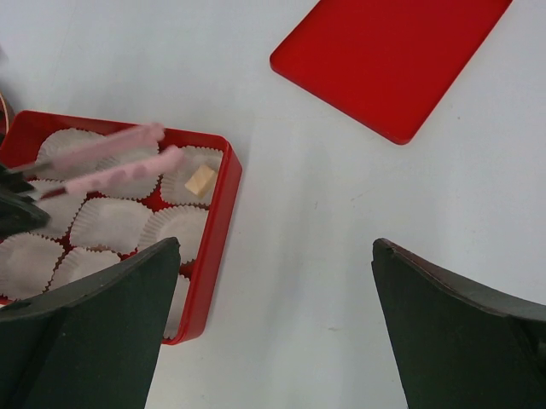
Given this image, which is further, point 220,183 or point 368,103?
point 368,103

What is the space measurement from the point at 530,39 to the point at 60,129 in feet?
1.854

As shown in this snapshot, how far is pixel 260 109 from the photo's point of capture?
0.402 m

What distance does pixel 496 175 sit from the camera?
1.145 ft

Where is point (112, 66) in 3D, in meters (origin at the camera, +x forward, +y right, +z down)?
(0.446, -0.222, -0.190)

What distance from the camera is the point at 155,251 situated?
4.84 inches

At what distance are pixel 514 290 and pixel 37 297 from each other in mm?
375

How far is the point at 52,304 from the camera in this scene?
0.075m

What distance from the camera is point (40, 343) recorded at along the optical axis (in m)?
0.063

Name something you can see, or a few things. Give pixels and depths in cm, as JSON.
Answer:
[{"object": "red tray", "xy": [223, 204], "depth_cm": 33.8}]

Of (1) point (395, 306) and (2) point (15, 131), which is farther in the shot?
(2) point (15, 131)

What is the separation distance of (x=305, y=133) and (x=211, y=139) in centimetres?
11.1

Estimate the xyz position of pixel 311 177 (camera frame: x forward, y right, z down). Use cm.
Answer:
(37.1, 3.9, -3.2)

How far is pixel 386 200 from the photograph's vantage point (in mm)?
354

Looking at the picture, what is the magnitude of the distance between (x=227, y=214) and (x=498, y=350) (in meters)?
0.304

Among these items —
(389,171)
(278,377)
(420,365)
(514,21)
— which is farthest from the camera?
(514,21)

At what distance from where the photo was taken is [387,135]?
1.216 ft

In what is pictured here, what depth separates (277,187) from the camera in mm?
372
